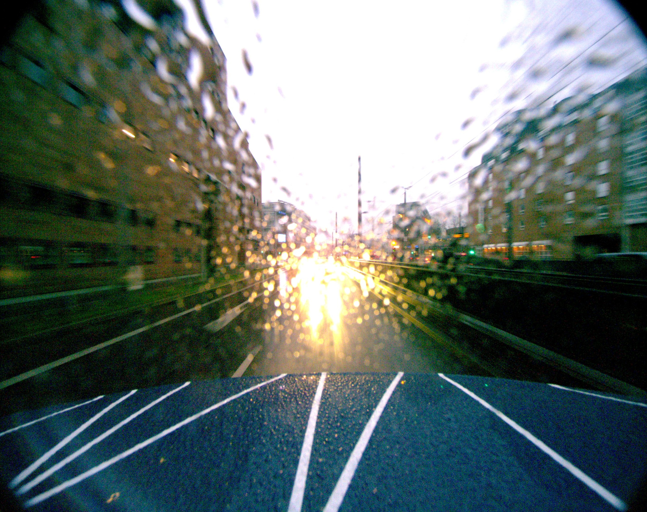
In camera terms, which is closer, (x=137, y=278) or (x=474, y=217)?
(x=137, y=278)

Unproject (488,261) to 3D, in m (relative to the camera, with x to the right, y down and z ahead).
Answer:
(15.16, 0.28, 21.10)

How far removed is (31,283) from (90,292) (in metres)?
1.99

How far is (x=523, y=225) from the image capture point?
40.4m

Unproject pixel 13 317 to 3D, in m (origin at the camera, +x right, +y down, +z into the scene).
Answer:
(-9.99, 1.88, 7.29)

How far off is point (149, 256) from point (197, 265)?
4510 millimetres

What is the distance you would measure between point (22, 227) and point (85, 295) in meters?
3.24

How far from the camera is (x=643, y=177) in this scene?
81.8ft

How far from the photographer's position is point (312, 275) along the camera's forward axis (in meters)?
16.1

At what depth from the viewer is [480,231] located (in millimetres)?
49650

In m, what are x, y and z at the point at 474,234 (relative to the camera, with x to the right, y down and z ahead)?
(35.35, -5.66, 53.58)

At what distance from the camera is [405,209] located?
42848 millimetres

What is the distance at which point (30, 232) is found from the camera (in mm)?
7715

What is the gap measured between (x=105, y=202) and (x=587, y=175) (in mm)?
49610

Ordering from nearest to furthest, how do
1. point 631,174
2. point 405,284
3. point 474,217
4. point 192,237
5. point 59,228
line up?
point 405,284 < point 59,228 < point 192,237 < point 631,174 < point 474,217

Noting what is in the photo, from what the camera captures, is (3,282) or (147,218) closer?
(3,282)

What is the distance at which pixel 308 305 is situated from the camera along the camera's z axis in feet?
25.6

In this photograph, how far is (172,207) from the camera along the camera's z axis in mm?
14803

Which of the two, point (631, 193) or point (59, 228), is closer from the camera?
point (59, 228)

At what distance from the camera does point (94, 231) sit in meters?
9.87

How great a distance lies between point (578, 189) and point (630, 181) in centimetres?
527

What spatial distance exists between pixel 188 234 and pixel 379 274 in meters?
14.2

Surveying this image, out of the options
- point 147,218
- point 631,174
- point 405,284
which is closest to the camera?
point 405,284
